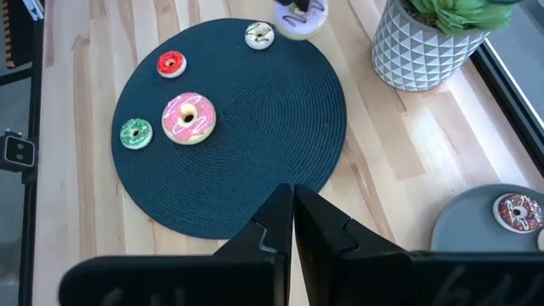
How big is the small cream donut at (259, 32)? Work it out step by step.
Physical size: about 4.9 cm
Edge pixels: (245, 36), (274, 36)
Size in pixels = 274 - 245 = 29 px
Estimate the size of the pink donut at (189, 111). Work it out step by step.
Physical size: about 8.1 cm
Edge pixels: (162, 118), (215, 118)
Size in pixels = 215 - 162 = 53 px
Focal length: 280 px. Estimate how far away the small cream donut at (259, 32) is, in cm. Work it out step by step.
Depth = focal length * physical size / size in pixels = 280 * 4.9 / 29 = 47.3 cm
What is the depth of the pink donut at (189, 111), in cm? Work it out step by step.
Depth = focal length * physical size / size in pixels = 280 * 8.1 / 53 = 42.8 cm
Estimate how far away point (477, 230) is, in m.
0.35
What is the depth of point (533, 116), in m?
0.38
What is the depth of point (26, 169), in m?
0.44
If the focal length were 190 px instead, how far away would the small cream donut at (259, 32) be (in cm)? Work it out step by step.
Depth = focal length * physical size / size in pixels = 190 * 4.9 / 29 = 32.1 cm
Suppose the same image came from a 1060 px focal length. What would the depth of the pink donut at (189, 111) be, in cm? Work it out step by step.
Depth = focal length * physical size / size in pixels = 1060 * 8.1 / 53 = 162.0 cm
